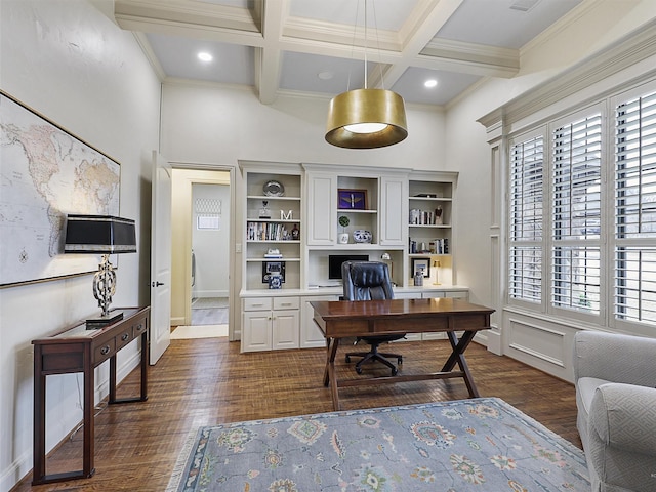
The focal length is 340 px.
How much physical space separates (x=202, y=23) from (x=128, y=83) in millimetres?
950

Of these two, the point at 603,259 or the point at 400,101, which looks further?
the point at 603,259

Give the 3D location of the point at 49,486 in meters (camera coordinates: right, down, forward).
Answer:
(-1.47, 1.27, 1.79)

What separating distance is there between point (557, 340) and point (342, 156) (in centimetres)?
340

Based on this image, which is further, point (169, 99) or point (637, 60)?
point (169, 99)

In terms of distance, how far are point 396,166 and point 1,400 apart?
186 inches

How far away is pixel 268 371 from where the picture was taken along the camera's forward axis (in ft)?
11.3

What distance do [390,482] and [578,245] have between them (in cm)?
266

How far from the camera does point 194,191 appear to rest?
7965 millimetres

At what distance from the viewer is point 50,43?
6.70 feet

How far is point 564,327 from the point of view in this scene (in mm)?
3207

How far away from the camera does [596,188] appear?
2938mm

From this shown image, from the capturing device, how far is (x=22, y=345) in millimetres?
1828

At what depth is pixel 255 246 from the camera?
468cm

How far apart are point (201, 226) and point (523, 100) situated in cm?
681

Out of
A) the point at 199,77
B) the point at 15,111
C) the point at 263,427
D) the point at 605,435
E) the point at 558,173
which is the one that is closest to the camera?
the point at 605,435

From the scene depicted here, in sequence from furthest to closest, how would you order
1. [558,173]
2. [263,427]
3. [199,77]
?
[199,77] > [558,173] > [263,427]

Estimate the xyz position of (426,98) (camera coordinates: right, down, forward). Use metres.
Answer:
(1.45, -2.16, 4.99)

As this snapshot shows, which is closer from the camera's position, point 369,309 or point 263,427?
point 263,427

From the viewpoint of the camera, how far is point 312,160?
15.9 ft

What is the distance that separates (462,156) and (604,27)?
7.01ft

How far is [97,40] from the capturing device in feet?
8.75

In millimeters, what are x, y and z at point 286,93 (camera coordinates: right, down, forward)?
(-580, -2126, 4742)
